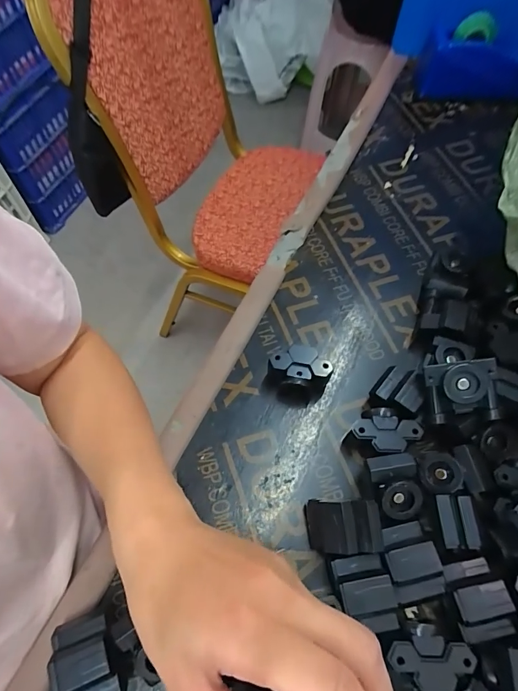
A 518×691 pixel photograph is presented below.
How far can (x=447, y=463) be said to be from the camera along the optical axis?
0.308 m

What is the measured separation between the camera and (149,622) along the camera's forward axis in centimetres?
15.2

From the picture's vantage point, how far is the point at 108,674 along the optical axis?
0.235m

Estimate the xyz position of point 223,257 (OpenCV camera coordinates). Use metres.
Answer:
(-0.080, -0.188, 0.859)

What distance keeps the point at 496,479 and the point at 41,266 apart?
0.371 metres

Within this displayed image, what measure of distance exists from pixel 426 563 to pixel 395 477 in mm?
64

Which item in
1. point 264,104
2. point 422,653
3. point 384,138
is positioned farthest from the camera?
point 264,104

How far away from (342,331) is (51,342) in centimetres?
28.2

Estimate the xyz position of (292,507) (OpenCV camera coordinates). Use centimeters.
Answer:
(3.0, 14.4, 32.5)

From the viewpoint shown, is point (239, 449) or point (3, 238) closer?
point (3, 238)

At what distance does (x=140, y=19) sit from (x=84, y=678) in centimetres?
91.8

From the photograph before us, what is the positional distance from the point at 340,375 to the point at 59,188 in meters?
1.577

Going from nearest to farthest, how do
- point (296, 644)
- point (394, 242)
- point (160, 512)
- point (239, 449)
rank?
point (296, 644)
point (160, 512)
point (239, 449)
point (394, 242)

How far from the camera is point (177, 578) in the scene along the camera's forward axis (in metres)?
0.156

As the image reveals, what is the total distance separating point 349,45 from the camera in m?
1.347

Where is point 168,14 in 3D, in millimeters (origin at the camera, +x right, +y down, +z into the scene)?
(-174, -616, 781)

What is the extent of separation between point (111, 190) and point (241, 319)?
53.5cm

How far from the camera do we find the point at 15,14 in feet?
3.782

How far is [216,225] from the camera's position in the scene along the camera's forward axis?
0.915 m

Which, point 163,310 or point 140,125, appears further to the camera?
point 163,310

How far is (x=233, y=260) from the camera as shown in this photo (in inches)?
33.71

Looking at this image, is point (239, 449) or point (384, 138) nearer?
point (239, 449)

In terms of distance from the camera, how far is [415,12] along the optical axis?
64.1 cm
